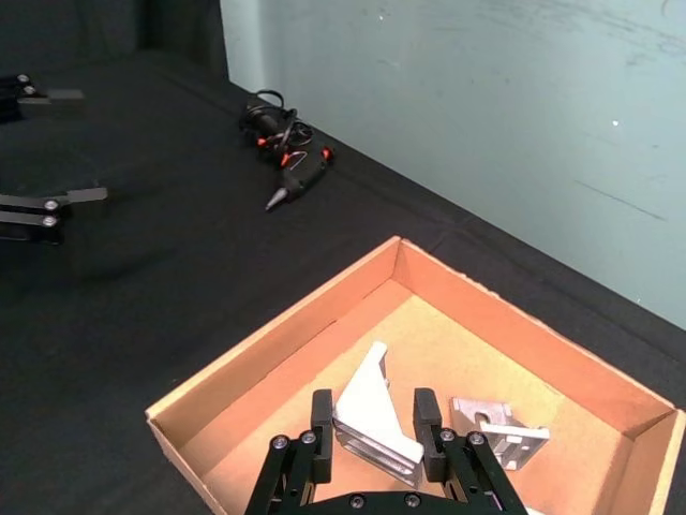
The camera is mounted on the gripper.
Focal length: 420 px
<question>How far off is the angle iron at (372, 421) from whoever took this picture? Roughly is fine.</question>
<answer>15 cm</answer>
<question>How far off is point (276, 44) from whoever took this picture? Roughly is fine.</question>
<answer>90 cm</answer>
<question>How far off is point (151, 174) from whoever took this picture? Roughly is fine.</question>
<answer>41 cm</answer>
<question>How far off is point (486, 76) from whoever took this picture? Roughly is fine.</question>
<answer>62 cm</answer>
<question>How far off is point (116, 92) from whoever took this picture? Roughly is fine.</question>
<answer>53 cm</answer>
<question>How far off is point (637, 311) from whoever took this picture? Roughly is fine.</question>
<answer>34 cm</answer>
